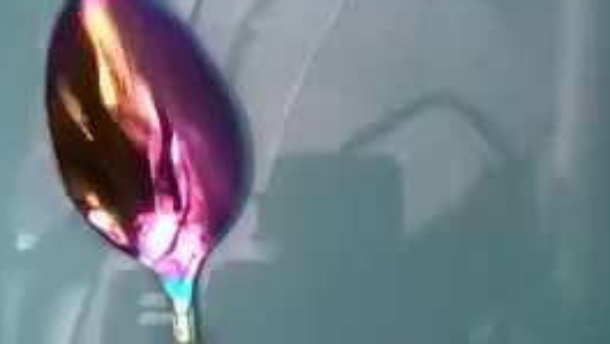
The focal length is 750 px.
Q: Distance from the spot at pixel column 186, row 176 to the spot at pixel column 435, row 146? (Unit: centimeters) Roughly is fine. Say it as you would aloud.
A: five centimetres
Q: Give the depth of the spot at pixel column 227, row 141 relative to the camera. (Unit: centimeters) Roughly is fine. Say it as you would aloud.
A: fourteen centimetres
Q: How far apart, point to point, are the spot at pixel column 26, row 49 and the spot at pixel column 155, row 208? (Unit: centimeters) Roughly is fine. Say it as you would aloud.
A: five centimetres
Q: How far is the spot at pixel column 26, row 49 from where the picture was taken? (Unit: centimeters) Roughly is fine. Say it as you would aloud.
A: fifteen centimetres
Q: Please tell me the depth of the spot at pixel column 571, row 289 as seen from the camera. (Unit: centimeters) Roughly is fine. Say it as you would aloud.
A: fifteen centimetres
